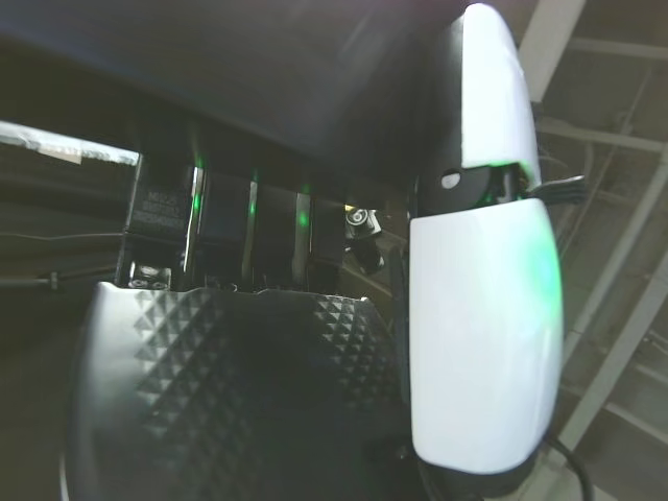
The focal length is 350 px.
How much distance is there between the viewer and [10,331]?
0.419 m

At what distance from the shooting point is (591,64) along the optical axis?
1.820 metres

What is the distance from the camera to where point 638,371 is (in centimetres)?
188.2

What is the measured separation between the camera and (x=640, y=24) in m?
1.696

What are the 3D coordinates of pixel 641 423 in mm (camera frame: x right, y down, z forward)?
(1679, 838, 1898)

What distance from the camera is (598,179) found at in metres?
1.895

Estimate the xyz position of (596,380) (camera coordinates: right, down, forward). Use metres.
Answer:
(1.410, 0.589, 1.905)

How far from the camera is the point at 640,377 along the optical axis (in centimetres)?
188.1

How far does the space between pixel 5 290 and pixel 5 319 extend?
0.120 ft

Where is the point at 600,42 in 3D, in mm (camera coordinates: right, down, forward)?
(1354, -1233, 1766)

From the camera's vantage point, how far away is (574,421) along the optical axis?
1.966 metres

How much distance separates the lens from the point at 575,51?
1834mm

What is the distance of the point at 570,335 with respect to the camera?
1.825 metres
